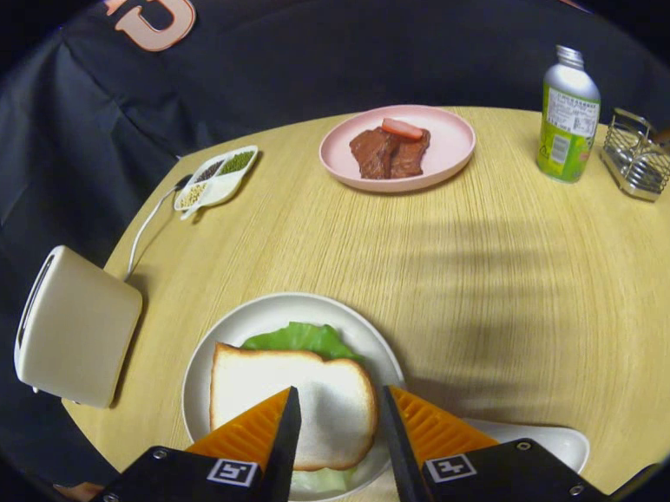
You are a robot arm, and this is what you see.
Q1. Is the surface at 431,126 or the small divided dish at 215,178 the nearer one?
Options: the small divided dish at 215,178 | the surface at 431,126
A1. the surface at 431,126

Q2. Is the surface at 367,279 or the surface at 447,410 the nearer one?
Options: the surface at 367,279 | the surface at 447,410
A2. the surface at 447,410

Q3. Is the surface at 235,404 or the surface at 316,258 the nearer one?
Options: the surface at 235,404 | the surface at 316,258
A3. the surface at 235,404

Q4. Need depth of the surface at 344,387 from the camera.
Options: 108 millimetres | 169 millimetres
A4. 169 millimetres

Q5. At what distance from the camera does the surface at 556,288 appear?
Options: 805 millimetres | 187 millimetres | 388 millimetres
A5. 187 millimetres

